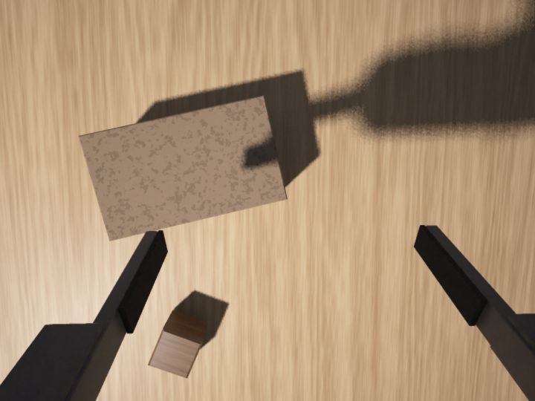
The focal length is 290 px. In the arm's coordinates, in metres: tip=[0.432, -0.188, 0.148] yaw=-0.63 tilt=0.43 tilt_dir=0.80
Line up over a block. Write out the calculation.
Block: at (178, 344)
Going straight down, the gripper lands at: (270, 206)
Error right in the image: about -0.068 m
Error up in the image: about -0.090 m
Image right, in the arm's axes = (cos(yaw), sin(yaw)) = (cos(-0.63), sin(-0.63)) = (0.808, -0.589)
Image up, in the arm's axes = (-sin(yaw), cos(yaw)) = (0.589, 0.808)
Move = error right * image right + error up * image up = -0.068 * (0.808, -0.589) + (-0.090) * (0.589, 0.808) = (-0.108, -0.033) m
Goal = tip + move = (0.432, -0.188) + (-0.108, -0.033) = (0.324, -0.221) m
Length of the move = sqrt((-0.108)^2 + (-0.033)^2) = 0.113 m
Already lined up (within 0.02 m)? 0.113 >= 0.02, so no
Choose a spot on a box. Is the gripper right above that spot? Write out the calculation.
Box: at (184, 167)
Going straight down, the gripper lands at: (270, 206)
Error right in the image: about -0.053 m
Error up in the image: about 0.031 m
Image right, in the arm's axes = (cos(yaw), sin(yaw)) = (cos(-0.63), sin(-0.63)) = (0.808, -0.589)
Image up, in the arm's axes = (-sin(yaw), cos(yaw)) = (0.589, 0.808)
Move = error right * image right + error up * image up = -0.053 * (0.808, -0.589) + 0.031 * (0.589, 0.808) = (-0.025, 0.056) m
Goal = tip + move = (0.432, -0.188) + (-0.025, 0.056) = (0.407, -0.132) m
Length of the move = sqrt((-0.025)^2 + 0.056^2) = 0.061 m
Lined up (within 0.02 m)? 0.061 >= 0.02, so no
